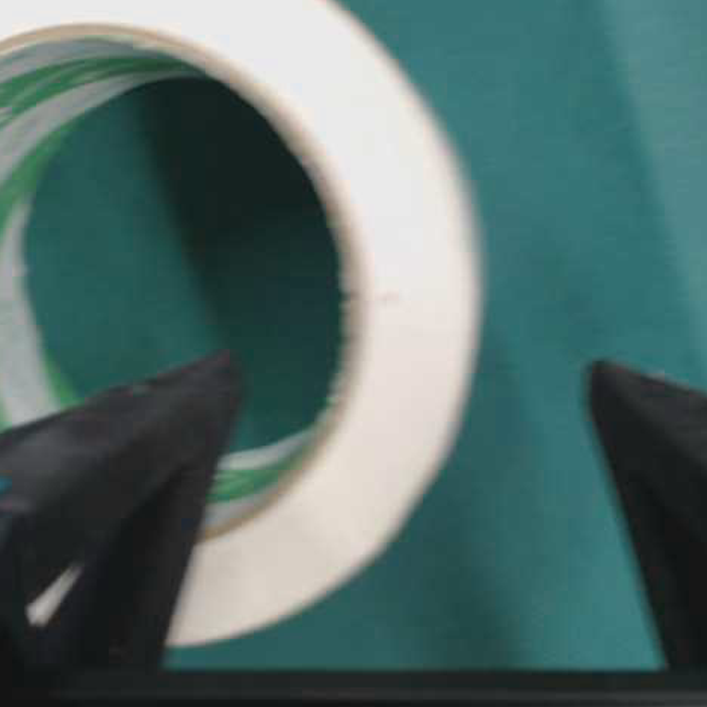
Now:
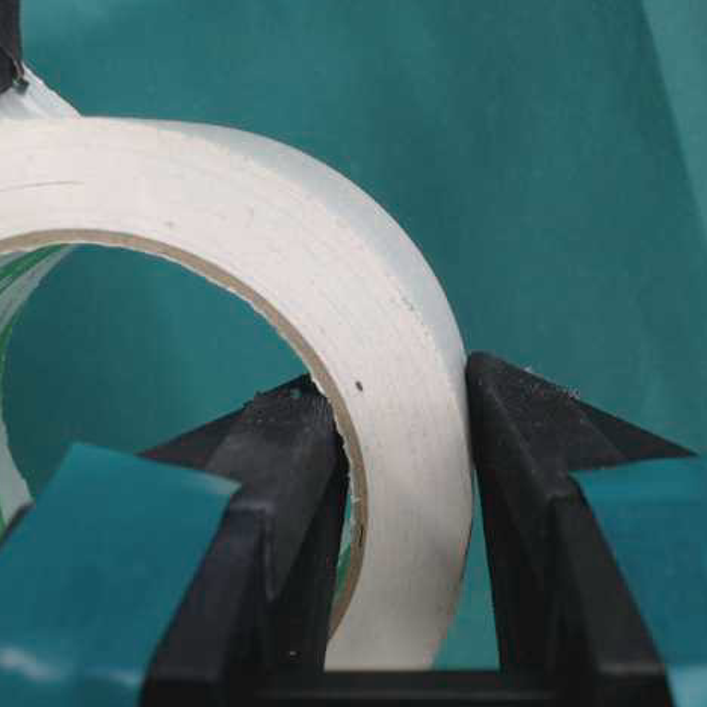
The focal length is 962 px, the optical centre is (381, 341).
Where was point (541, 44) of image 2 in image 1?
out of view
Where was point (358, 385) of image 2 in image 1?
moved
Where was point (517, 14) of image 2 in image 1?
out of view
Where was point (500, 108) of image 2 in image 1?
hidden
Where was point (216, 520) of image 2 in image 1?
on the gripper
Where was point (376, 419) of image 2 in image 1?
moved
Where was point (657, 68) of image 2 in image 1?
out of view
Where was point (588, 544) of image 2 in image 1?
on the gripper
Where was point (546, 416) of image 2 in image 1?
on the gripper
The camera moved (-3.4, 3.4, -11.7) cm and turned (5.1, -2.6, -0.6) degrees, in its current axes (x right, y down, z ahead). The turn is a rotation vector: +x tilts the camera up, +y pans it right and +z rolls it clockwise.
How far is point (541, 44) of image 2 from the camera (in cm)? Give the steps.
Match in image 1: out of view, so can't triangulate
Estimated depth ≈ 27.3 cm
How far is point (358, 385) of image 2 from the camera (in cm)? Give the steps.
Match in image 1: it moved, so can't triangulate
Estimated depth ≈ 12.6 cm
